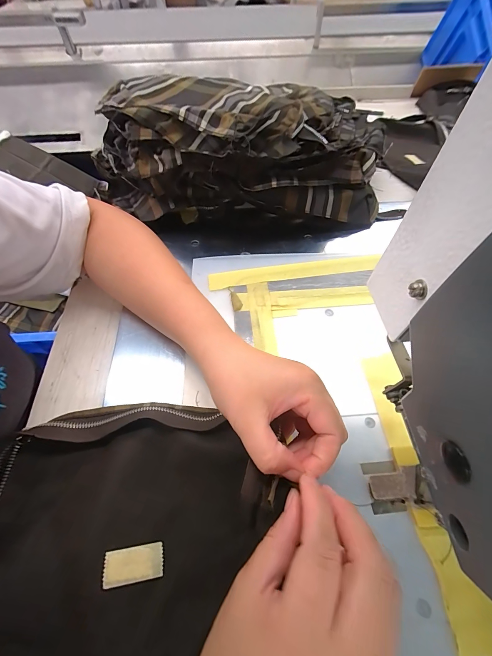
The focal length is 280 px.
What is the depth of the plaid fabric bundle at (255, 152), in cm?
35.6
